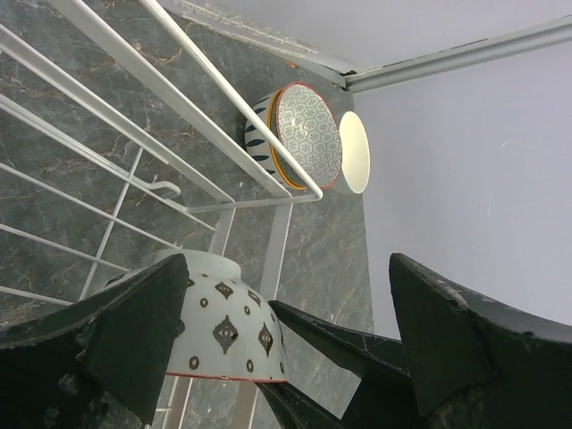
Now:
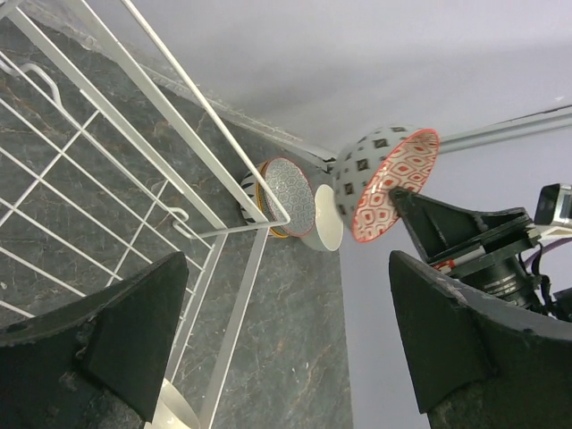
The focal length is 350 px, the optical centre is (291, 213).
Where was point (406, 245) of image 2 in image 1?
[439, 175]
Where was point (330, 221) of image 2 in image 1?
[356, 154]
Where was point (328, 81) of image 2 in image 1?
out of view
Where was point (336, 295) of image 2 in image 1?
[359, 234]
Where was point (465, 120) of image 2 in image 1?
[535, 11]
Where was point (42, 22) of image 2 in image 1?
out of view
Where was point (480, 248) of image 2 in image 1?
out of view
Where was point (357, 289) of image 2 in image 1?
[381, 224]
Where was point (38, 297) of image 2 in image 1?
out of view
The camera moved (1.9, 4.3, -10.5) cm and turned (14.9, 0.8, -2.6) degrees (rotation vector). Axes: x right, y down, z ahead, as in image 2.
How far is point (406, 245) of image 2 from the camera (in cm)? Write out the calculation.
Same point in image 1: (439, 175)
Lens distortion: small
With the camera's turn undone = (439, 175) rotated by (-14.9, -0.8, 2.6) degrees = (434, 273)
Parallax in x = 434 - 406 = 28 px
Pixels from centre = 434 - 291 = 143 px
Depth = (focal length * move right - pixels from centre * move ahead) / parallax = (350 * 1.9 - 143 * (-10.5)) / 28 = (665 - (-1501.5)) / 28 = 2166.5 / 28 = 77.4 cm
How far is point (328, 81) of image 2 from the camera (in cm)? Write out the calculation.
Same point in image 1: out of view, so can't triangulate
Depth ~ 45.1 cm
